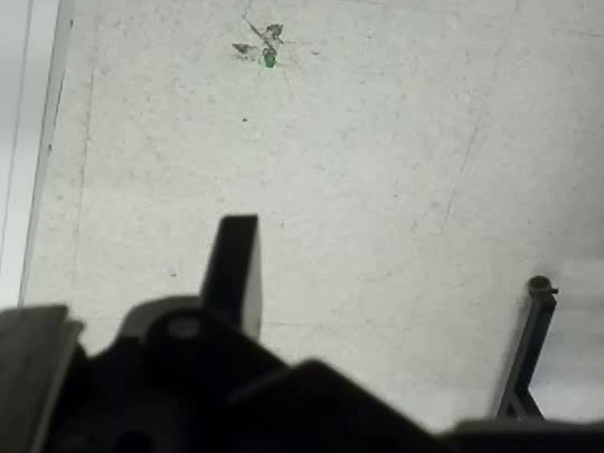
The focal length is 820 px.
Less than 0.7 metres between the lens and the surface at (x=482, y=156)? no
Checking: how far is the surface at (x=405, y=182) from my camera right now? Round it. It's roughly 1.3 metres from the lens.
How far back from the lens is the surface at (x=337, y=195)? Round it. Looks like 1.3 metres.
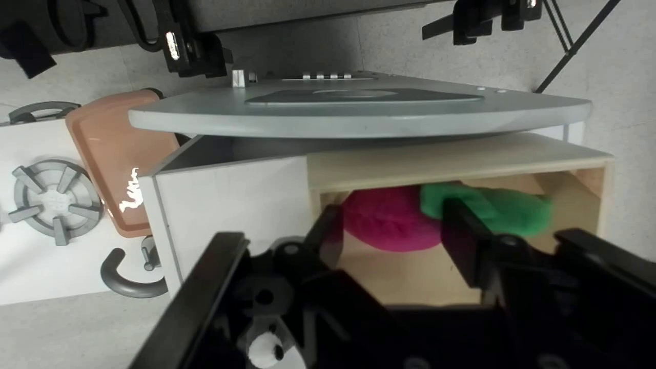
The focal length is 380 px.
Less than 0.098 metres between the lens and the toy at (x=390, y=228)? no
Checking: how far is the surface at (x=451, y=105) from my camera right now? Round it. It's roughly 0.2 metres from the lens.
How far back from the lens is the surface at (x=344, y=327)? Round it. Looks like 0.1 metres.
